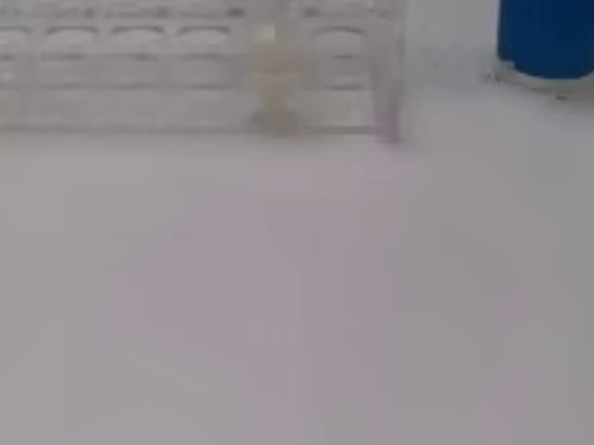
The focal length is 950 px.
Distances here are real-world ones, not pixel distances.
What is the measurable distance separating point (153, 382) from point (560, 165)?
0.241 m

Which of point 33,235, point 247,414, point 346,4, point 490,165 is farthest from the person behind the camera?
point 346,4

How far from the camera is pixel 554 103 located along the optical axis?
53.2 centimetres

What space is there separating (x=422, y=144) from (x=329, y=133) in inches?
1.90

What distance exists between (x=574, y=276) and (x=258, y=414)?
0.155 meters

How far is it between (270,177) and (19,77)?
0.505ft

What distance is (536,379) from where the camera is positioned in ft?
1.164

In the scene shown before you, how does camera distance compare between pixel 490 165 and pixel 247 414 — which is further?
pixel 490 165

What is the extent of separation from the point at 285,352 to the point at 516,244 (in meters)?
0.124

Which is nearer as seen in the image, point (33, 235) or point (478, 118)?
point (33, 235)

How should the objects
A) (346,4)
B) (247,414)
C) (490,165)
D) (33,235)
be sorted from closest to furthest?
(247,414), (33,235), (490,165), (346,4)

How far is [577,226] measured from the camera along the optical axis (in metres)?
0.436

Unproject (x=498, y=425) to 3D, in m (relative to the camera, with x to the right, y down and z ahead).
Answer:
(0.071, 0.072, 0.336)

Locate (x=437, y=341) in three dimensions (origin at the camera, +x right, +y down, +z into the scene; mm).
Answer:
(54, 47, 372)

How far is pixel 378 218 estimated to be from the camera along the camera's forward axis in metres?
0.439

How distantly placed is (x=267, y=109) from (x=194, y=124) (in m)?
0.039

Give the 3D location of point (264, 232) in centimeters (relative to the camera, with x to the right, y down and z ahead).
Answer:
(-1.5, 0.5, 42.6)

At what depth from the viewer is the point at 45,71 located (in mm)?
510

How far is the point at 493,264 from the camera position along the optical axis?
41.2cm

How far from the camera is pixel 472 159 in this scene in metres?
0.483

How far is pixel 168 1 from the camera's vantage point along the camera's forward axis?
1.660 ft

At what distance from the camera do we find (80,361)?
0.356m
